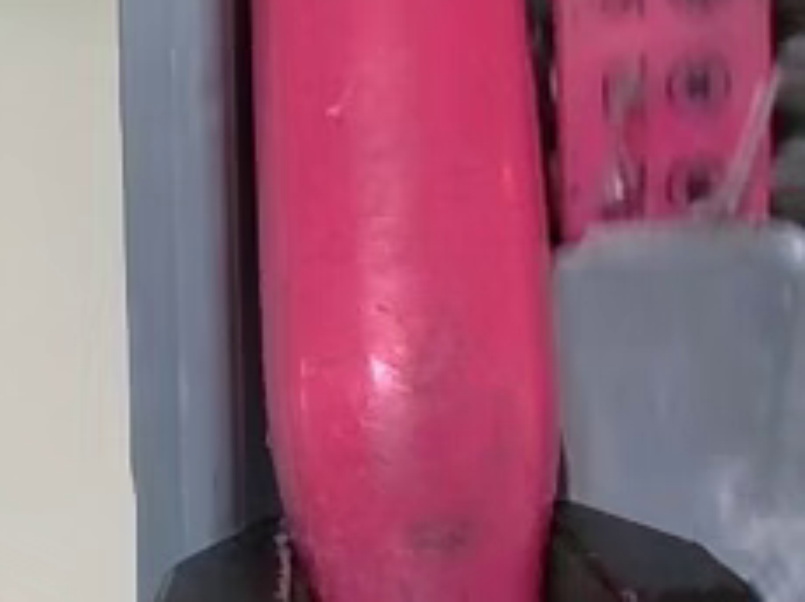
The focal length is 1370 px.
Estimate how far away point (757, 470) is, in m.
0.102
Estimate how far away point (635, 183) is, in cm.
10.2
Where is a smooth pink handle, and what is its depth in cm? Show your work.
Location: (397, 148)
Opposite edges: (265, 288), (544, 274)
Apparent span = √((544 - 265)² + (288 - 274)²) = 279 px
Real span ≈ 1.9 cm
Depth = focal length × real span / apparent span = 1370 × 1.9 / 279 = 9.3 cm
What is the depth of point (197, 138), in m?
0.103
